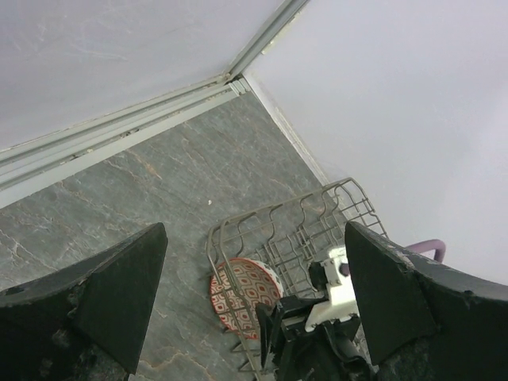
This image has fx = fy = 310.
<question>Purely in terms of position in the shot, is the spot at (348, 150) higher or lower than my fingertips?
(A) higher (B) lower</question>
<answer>(A) higher</answer>
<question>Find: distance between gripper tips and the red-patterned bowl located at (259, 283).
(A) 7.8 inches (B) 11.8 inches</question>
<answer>(B) 11.8 inches</answer>
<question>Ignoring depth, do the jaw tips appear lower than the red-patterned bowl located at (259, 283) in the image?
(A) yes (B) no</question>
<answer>(B) no</answer>
